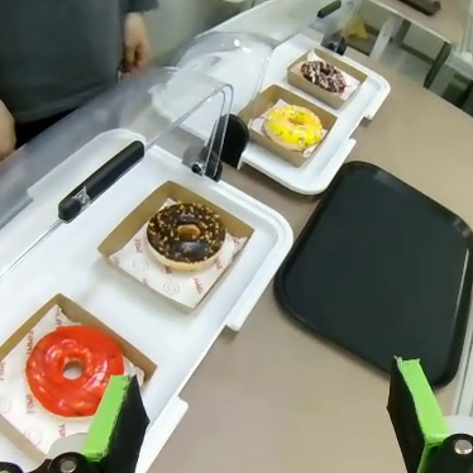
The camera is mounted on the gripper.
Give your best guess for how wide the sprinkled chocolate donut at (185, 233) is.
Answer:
90mm
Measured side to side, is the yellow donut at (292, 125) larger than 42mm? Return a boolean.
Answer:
true
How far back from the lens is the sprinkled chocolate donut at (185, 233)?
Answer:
531mm
